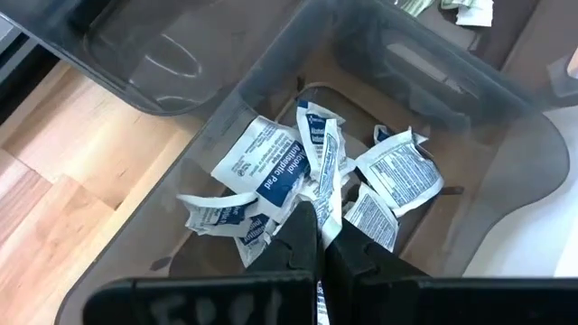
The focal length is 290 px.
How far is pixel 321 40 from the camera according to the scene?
16.6 centimetres

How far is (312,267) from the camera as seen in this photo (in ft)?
0.206

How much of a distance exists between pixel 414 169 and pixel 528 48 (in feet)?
0.464

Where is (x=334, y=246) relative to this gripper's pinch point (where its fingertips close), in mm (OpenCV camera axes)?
(1, 2, -34)

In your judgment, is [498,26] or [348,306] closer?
[348,306]

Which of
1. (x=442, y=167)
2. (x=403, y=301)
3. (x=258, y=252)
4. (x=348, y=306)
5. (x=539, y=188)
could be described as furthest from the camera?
(x=442, y=167)

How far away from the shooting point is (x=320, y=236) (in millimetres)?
85

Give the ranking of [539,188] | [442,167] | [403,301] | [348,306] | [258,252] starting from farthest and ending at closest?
1. [442,167]
2. [258,252]
3. [539,188]
4. [348,306]
5. [403,301]

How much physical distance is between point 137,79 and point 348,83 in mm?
147

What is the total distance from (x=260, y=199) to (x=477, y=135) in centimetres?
12.9

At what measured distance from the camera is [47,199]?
188 millimetres

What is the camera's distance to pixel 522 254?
138 mm

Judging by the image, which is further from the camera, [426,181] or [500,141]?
[426,181]

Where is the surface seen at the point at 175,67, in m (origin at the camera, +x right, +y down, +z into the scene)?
(-0.082, -0.069, 0.206)

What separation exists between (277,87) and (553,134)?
0.131 metres

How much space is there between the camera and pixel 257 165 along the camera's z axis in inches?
6.21

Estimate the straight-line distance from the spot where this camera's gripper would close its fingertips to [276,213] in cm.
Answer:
5.5

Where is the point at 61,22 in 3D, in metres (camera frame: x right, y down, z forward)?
(-0.143, -0.089, 0.180)

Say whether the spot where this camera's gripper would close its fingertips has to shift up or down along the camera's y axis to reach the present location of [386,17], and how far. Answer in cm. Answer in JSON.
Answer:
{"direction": "up", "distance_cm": 8.8}

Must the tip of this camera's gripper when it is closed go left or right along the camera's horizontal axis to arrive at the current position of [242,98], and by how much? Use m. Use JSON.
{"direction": "left", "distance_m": 0.034}

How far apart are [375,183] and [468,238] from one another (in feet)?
0.257

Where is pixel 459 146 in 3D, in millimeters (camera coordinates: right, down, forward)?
(119, -13, 206)

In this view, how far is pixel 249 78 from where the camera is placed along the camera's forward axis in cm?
13.1

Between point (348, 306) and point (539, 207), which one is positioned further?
point (539, 207)

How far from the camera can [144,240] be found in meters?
0.129

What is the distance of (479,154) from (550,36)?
114mm

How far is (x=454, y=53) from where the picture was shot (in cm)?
13.0
